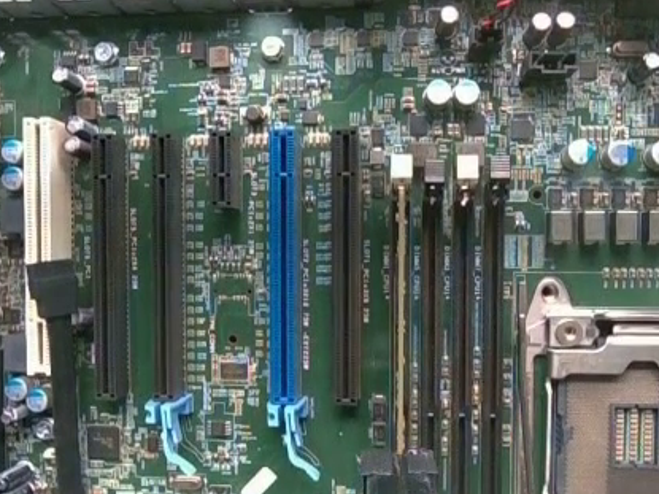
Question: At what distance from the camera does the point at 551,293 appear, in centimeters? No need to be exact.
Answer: 21 cm

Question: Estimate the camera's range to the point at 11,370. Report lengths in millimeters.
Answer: 224 mm

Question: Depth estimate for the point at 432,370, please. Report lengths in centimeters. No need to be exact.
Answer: 21 cm

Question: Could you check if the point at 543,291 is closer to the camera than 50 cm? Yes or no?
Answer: Yes

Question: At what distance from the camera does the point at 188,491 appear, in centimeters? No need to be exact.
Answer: 22 cm

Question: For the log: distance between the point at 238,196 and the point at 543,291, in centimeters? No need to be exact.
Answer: 11 cm

